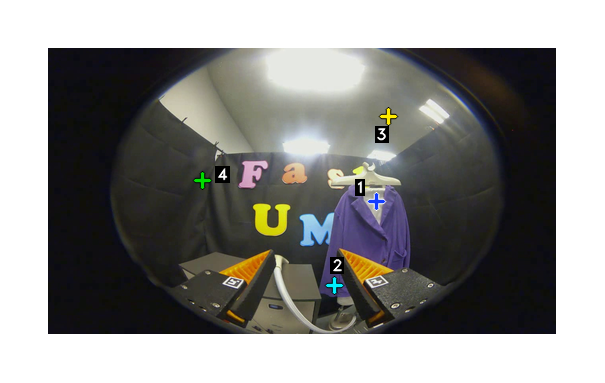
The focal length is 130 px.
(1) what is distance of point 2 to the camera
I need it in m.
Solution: 0.407 meters
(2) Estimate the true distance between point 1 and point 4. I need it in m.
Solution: 1.247 meters
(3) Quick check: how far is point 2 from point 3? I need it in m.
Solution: 2.739 meters
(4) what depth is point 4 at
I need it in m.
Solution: 0.850 meters
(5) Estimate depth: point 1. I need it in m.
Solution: 0.526 meters
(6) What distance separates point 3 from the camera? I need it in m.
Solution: 1.528 meters
